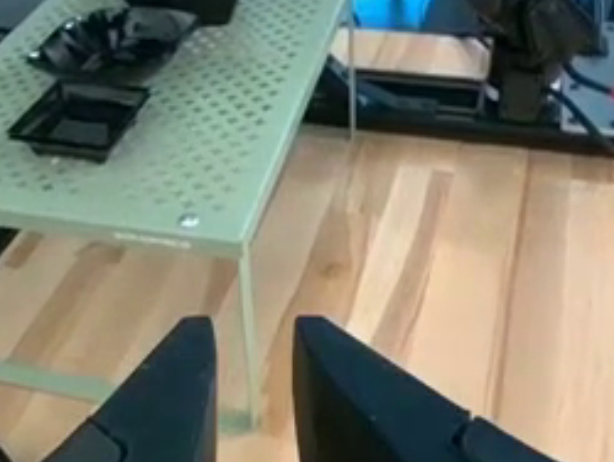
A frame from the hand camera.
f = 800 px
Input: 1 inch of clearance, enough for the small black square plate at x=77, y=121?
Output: No
